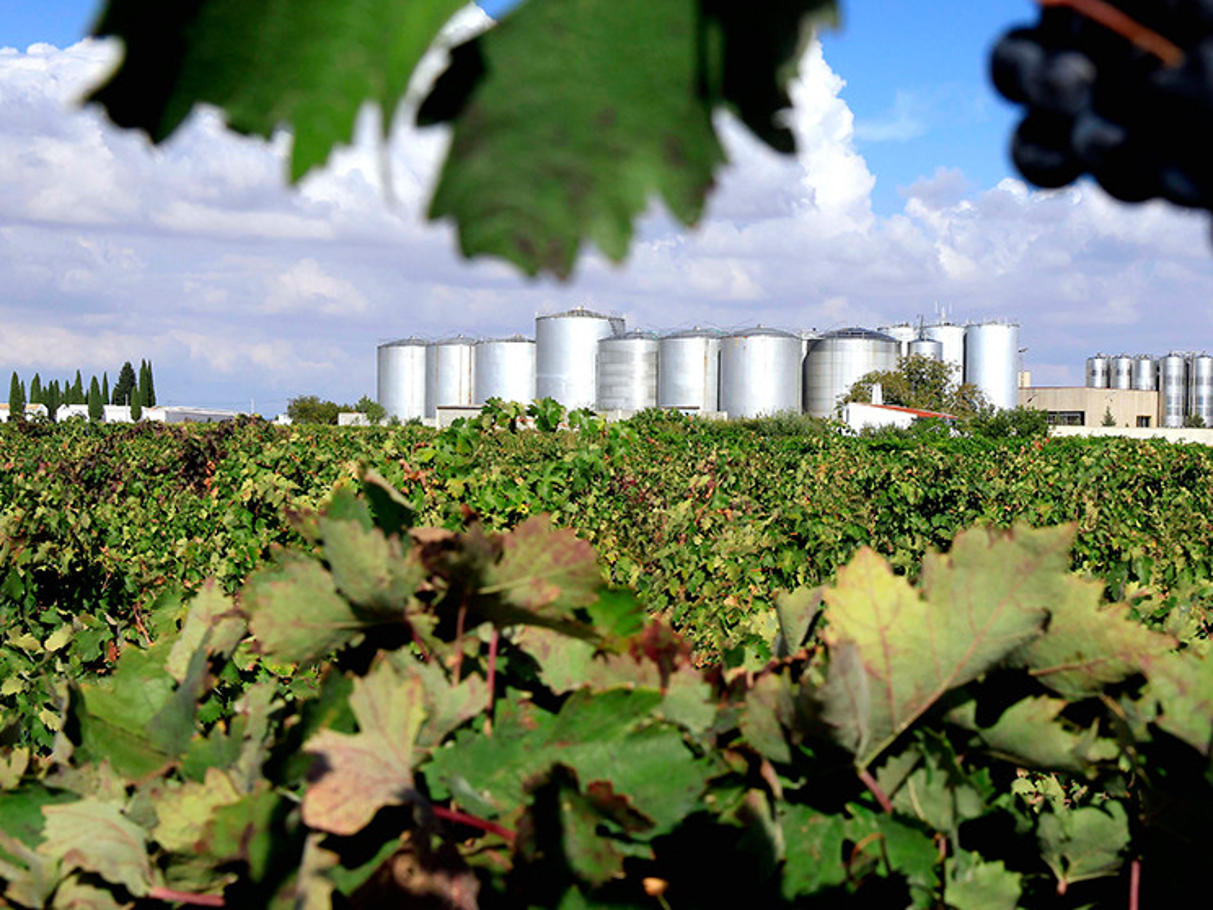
What's the distance to the grape leaf near (933, 627) from the camera position? Report lengths in inches. -> about 25.4 inches
